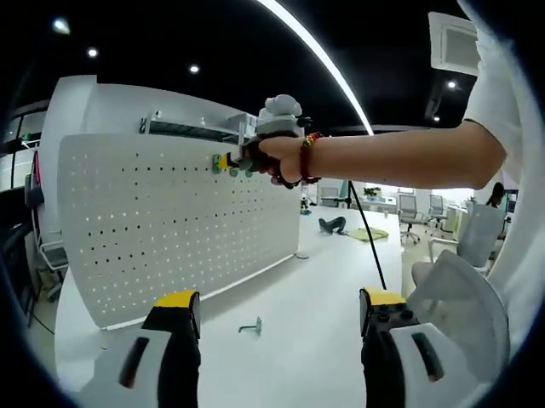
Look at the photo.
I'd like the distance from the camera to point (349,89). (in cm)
I'd estimate 229.9 centimeters.
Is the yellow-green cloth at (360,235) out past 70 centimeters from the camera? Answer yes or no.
yes
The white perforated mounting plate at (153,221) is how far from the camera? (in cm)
I'd estimate 28.0 centimeters.
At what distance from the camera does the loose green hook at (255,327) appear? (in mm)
It's about 300 millimeters away.
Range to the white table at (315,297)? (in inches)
16.1 inches or so.
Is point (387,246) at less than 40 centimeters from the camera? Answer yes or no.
no
